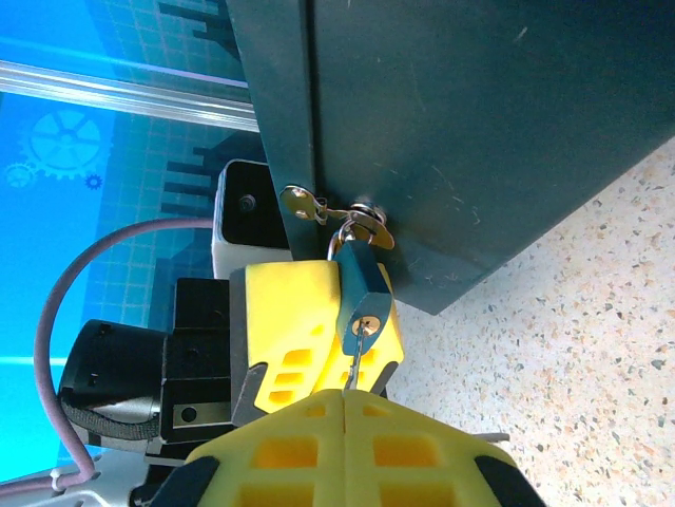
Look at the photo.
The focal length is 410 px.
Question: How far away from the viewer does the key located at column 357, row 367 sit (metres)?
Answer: 0.135

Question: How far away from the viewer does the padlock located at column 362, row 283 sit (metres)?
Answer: 0.115

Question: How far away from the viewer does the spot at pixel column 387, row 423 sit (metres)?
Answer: 0.075

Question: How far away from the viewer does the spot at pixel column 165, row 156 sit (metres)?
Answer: 0.815

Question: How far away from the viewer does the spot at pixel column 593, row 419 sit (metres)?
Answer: 0.159

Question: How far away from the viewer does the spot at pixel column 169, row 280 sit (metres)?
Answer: 0.774

